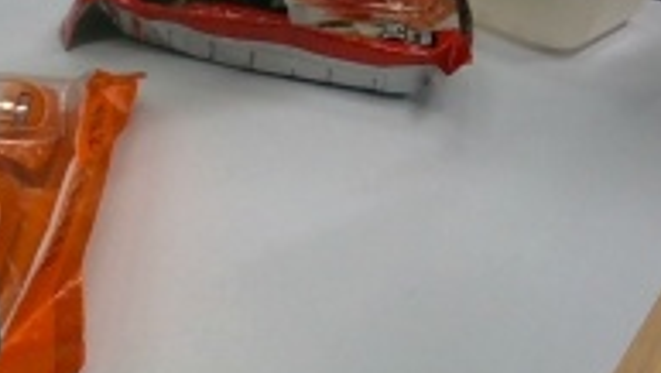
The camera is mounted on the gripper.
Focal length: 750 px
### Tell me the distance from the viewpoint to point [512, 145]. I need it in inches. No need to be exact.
14 in

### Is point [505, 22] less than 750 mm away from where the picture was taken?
yep

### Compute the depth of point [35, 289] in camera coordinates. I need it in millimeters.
209 mm

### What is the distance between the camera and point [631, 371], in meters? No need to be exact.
0.27 m

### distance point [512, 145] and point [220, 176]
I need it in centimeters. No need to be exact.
15 cm

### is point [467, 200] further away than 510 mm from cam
nope

